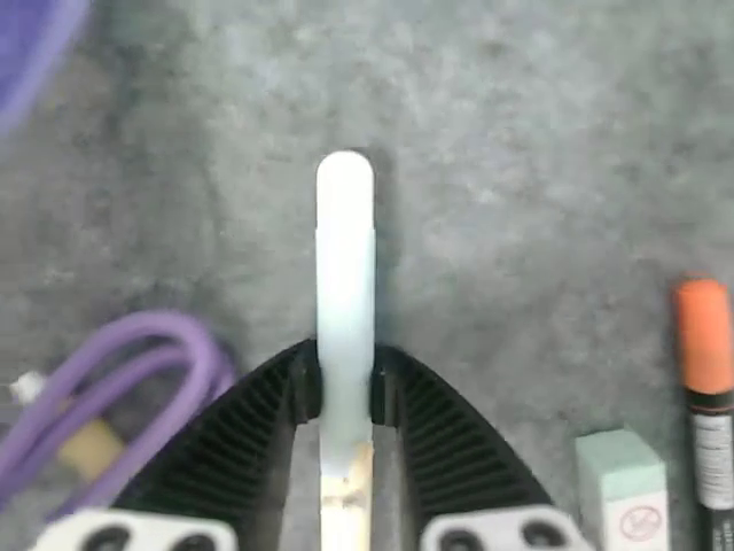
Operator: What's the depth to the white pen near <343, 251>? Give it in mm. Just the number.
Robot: 104
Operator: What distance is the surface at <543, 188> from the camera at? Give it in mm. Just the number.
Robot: 114
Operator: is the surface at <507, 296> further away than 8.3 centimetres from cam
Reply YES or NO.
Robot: YES
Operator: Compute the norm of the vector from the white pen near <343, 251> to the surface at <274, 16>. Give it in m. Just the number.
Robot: 0.048
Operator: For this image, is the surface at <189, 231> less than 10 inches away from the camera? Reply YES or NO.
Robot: YES
